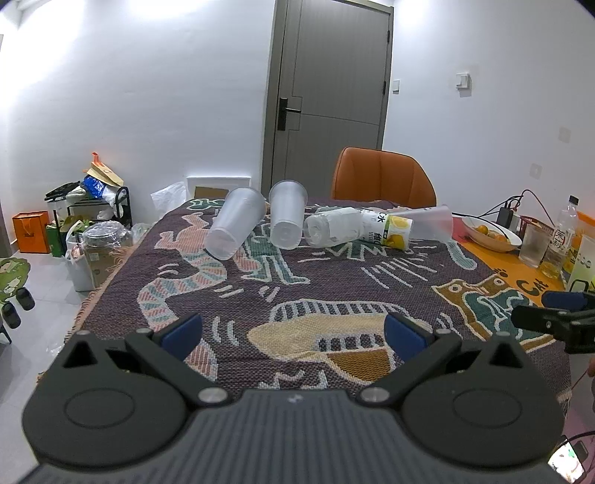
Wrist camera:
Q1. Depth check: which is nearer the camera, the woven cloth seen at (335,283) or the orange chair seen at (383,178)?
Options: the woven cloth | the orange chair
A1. the woven cloth

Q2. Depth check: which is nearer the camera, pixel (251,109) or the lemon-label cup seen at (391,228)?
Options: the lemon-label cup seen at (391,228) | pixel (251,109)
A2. the lemon-label cup seen at (391,228)

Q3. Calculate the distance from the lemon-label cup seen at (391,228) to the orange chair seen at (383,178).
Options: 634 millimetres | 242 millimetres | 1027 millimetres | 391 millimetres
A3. 634 millimetres

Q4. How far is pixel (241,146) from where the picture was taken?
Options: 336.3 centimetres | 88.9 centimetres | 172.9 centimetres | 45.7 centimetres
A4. 172.9 centimetres

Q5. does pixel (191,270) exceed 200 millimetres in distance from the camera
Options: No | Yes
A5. Yes

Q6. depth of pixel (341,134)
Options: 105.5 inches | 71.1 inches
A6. 71.1 inches

